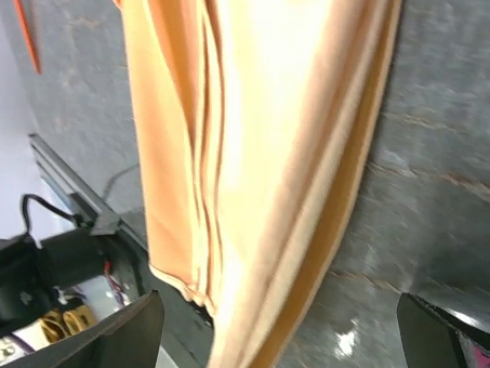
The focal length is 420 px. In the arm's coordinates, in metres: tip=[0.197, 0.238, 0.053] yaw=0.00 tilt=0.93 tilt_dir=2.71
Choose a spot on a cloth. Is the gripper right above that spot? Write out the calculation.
Cloth: pixel (257, 81)
Spot straight below the gripper: (362, 262)
Error right in the picture ≈ -0.058 m
Error up in the picture ≈ 0.063 m
Picture right, in the arm's axes = (cos(yaw), sin(yaw)) = (cos(0.00), sin(0.00)) = (1.000, 0.000)
Picture up, in the arm's axes = (-sin(yaw), cos(yaw)) = (0.000, 1.000)
Move = error right × picture right + error up × picture up = -0.058 × (1.000, 0.000) + 0.063 × (0.000, 1.000) = (-0.058, 0.063) m
New position = tip + move = (0.197, 0.238) + (-0.058, 0.063) = (0.139, 0.301) m
Distance to move = √((-0.058)² + 0.063²) = 0.086 m
Lined up (within 0.02 m)? 0.086 ≥ 0.02, so no
